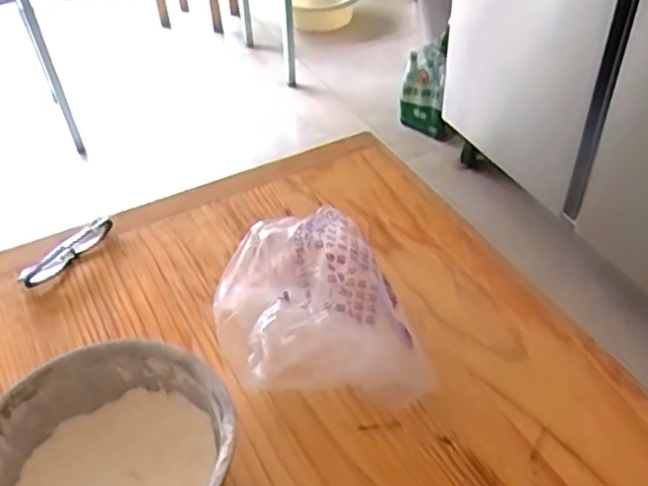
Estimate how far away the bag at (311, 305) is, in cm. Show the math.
Edge pixels: (217, 339), (417, 341)
Actual span ~ 21.9 cm
Span in pixels = sqrt((417 - 217)**2 + (341 - 339)**2) = 200 px
Focal length ~ 650 px
Distance from the camera = focal length * actual span / span in pixels = 650 * 21.9 / 200 = 71.2 cm
